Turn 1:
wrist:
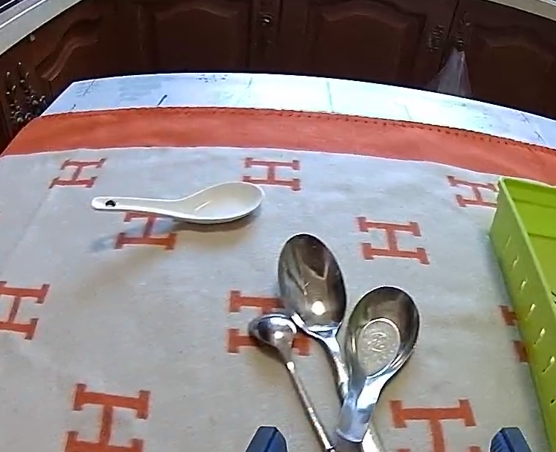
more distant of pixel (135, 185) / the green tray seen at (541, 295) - pixel (135, 185)
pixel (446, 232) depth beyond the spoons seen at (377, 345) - 3.3 inches
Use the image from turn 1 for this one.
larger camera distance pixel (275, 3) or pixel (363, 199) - pixel (275, 3)
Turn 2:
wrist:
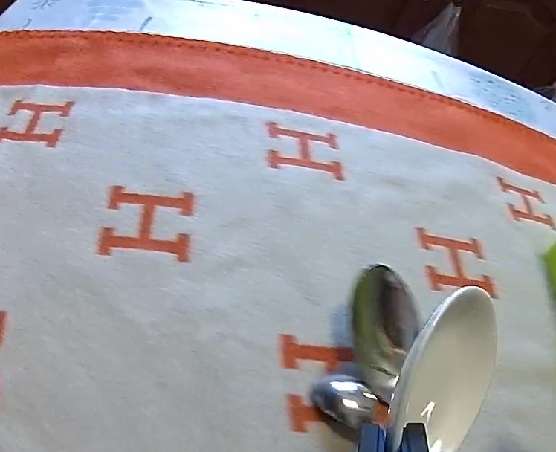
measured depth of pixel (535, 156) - 14.4 inches
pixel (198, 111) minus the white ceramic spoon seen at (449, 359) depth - 6.5 inches
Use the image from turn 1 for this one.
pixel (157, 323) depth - 10.4 inches
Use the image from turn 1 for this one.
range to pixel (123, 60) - 38.9 inches
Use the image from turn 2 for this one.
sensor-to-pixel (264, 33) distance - 15.1 inches
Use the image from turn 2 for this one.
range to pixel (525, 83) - 38.3 inches
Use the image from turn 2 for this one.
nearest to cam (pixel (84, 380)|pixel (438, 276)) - pixel (84, 380)
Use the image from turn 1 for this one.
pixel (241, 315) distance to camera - 10.6 inches
